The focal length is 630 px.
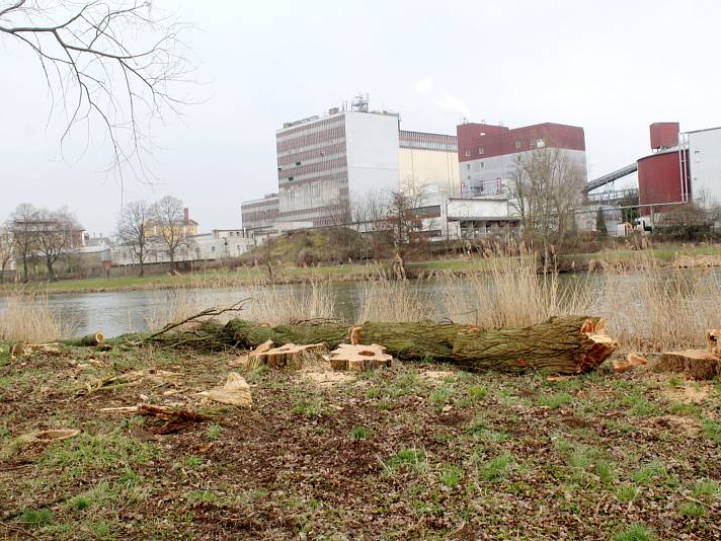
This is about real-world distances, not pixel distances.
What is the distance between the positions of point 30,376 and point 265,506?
453 cm

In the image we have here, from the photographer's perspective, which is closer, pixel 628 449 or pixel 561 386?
pixel 628 449

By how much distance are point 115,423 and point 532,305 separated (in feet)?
20.7

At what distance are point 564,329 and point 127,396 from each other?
14.5ft

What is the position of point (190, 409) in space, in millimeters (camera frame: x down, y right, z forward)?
(1142, -1391, 5145)

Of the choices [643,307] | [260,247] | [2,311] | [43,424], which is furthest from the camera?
[260,247]

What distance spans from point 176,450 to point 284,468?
2.93 ft

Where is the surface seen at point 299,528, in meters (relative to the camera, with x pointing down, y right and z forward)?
(1.32, -0.31, 3.23)

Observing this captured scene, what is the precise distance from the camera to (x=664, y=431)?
14.4 ft

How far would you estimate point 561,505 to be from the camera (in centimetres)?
334

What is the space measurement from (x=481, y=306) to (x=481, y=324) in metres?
0.31

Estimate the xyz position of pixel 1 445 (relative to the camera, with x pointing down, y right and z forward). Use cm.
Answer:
(130, -268, 467)

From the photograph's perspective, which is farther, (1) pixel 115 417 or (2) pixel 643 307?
(2) pixel 643 307

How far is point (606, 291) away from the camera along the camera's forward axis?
9.72 m

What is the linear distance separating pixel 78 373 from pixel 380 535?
508 cm

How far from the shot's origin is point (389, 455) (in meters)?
4.17

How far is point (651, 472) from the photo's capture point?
3676mm

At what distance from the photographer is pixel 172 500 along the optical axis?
3583 mm

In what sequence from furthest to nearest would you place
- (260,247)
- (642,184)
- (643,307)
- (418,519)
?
(260,247) > (642,184) > (643,307) > (418,519)

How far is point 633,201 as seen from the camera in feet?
207

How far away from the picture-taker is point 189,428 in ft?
16.1

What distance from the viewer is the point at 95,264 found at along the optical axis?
53.5 metres

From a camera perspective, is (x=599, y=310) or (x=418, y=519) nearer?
(x=418, y=519)
